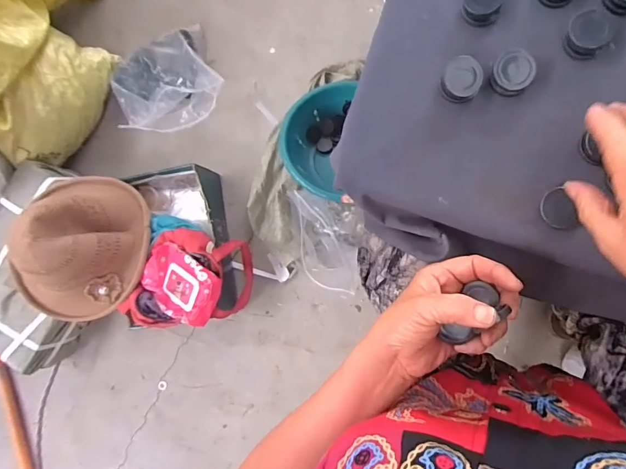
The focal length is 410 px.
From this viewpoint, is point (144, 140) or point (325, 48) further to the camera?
point (144, 140)

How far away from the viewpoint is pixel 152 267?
0.815m

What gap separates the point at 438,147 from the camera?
13.54 inches

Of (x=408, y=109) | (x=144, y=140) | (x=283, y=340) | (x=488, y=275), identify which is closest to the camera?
(x=488, y=275)

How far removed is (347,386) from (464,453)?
4.31 inches

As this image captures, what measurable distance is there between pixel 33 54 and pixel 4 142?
0.190 metres

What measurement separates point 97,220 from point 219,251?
0.713ft

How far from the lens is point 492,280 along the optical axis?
0.311 meters

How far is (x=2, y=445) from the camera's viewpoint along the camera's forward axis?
1013 mm

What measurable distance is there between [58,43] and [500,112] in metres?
0.979

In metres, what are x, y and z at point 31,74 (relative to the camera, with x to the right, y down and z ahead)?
(-0.557, -0.320, 0.879)

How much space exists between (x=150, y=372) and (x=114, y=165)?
1.610 ft

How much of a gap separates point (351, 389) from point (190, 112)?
2.480ft

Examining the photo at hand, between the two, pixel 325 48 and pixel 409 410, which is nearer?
pixel 409 410

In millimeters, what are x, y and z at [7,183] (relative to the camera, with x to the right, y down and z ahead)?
(-599, -102, 875)

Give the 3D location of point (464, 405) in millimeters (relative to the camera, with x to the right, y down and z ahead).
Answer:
(134, 150, 345)

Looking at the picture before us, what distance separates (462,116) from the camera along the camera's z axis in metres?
0.342

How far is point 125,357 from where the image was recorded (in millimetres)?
945

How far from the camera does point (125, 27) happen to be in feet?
3.531

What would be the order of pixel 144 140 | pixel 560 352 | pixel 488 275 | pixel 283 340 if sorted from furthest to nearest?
1. pixel 144 140
2. pixel 283 340
3. pixel 560 352
4. pixel 488 275

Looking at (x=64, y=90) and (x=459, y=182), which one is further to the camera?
(x=64, y=90)

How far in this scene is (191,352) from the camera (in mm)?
916

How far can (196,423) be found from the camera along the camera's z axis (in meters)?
0.906
